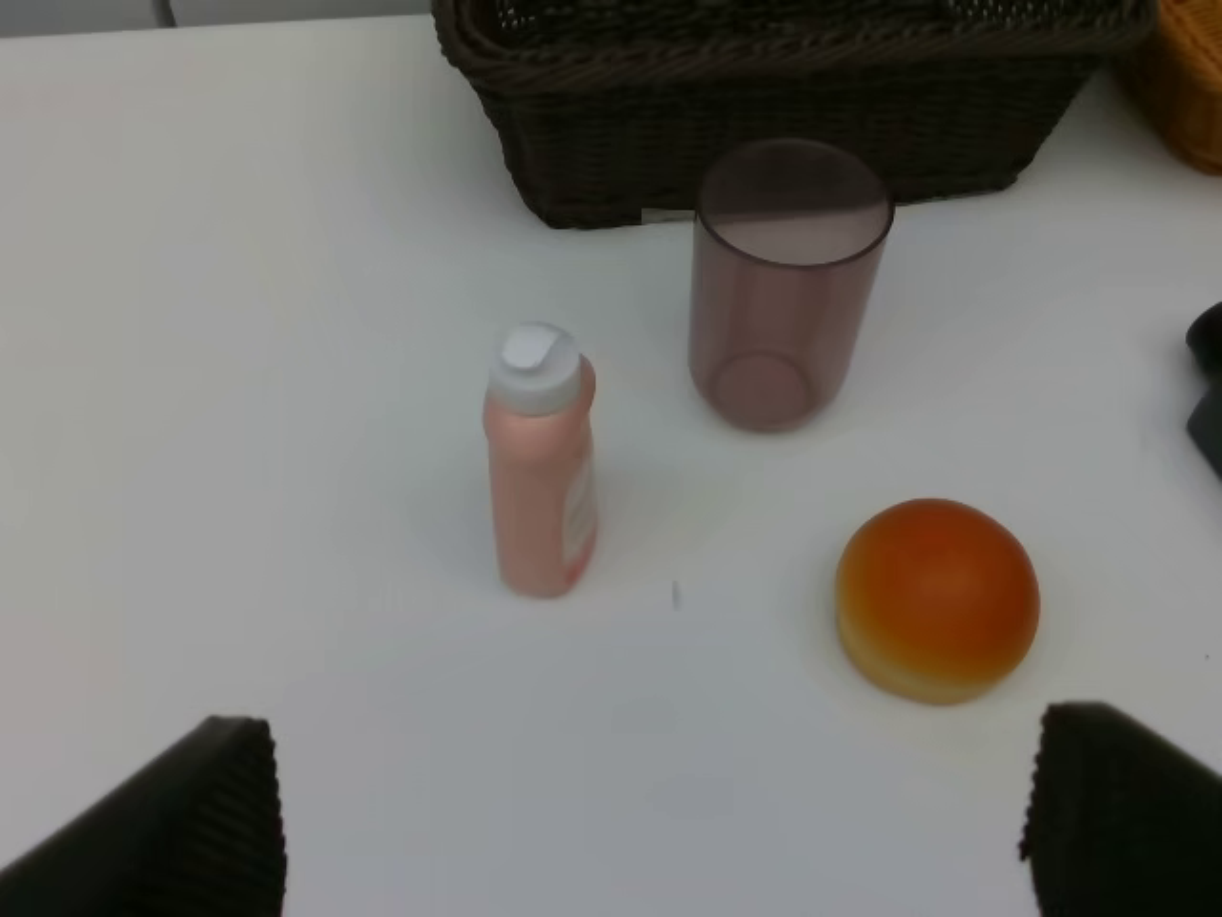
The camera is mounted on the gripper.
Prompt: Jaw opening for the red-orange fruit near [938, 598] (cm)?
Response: around 6.5 cm

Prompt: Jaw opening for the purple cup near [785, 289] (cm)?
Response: around 6.4 cm

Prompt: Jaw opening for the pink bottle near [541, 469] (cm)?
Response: around 3.4 cm

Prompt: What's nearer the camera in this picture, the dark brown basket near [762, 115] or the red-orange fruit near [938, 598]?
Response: the red-orange fruit

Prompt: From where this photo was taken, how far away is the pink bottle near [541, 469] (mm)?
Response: around 353 mm

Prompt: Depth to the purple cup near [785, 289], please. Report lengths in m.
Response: around 0.387 m

